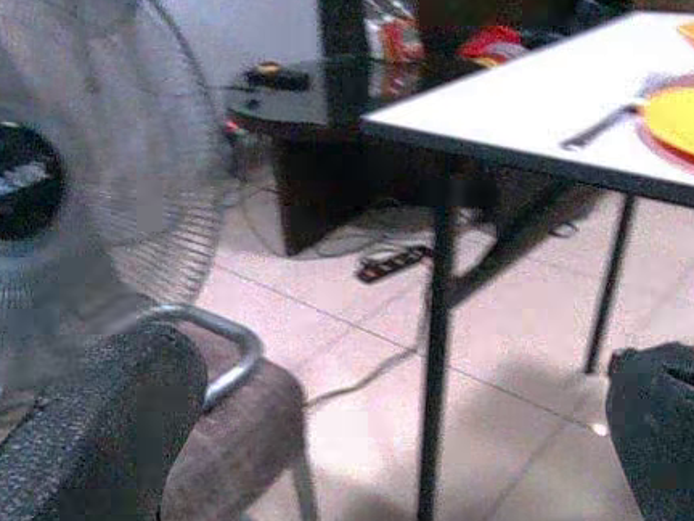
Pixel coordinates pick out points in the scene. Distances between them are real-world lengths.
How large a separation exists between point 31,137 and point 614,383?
559 millimetres

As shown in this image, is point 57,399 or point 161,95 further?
point 161,95

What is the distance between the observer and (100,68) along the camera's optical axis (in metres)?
0.594

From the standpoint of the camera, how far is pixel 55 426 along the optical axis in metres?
0.068

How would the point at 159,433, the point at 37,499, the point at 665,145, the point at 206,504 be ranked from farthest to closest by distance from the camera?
1. the point at 206,504
2. the point at 665,145
3. the point at 159,433
4. the point at 37,499

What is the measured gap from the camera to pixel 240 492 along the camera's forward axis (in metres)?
0.754

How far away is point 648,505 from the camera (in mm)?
85

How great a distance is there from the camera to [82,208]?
591 millimetres

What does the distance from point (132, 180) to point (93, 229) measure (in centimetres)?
6.0

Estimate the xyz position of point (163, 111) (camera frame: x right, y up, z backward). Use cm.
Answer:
(-17.6, 14.1, -63.7)

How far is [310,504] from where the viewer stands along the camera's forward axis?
90.0 cm

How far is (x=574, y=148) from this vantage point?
1.828 feet

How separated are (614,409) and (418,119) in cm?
60.6

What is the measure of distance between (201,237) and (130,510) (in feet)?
2.097

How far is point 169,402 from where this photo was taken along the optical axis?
87 mm

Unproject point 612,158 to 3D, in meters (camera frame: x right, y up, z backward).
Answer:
(0.213, 0.081, -0.532)

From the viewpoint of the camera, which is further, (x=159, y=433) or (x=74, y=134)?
(x=74, y=134)

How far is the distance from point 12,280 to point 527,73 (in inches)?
23.69

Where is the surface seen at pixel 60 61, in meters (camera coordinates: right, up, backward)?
(-0.246, 0.169, -0.572)

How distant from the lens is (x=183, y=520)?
0.694 meters

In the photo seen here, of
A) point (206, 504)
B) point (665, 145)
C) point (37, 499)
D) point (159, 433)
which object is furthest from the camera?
point (206, 504)

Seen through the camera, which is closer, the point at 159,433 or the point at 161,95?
the point at 159,433

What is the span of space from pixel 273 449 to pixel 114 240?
12.71 inches
